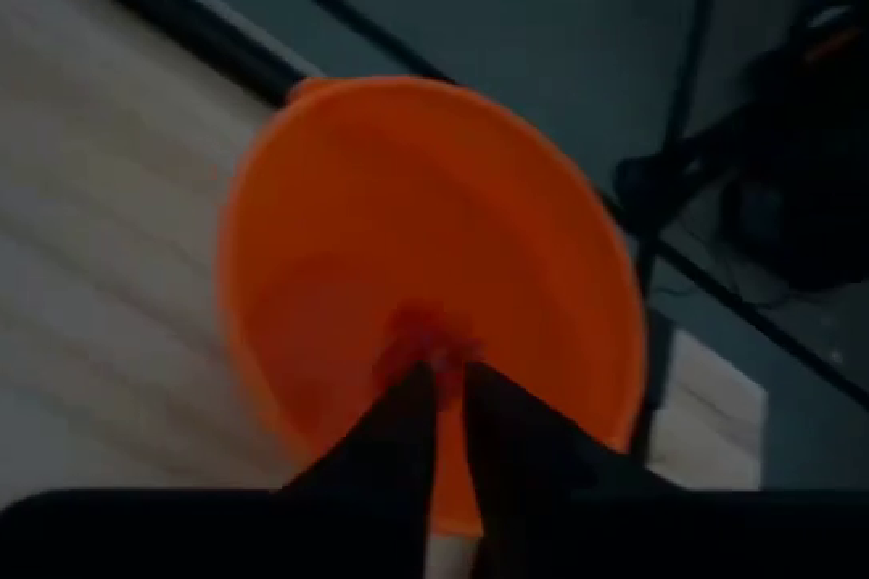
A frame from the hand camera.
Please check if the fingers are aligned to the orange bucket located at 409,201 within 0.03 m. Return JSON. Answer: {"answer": true}
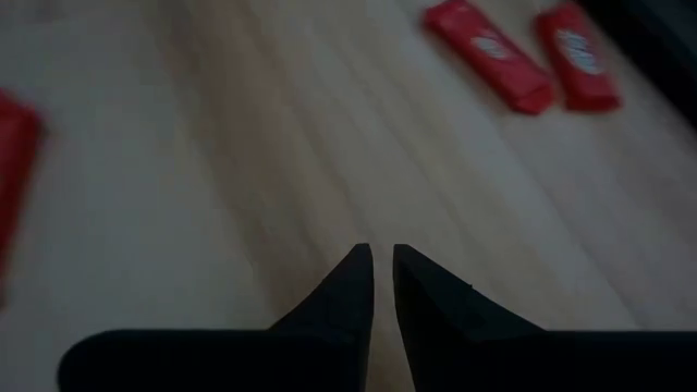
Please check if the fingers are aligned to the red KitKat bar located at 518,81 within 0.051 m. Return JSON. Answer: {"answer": false}
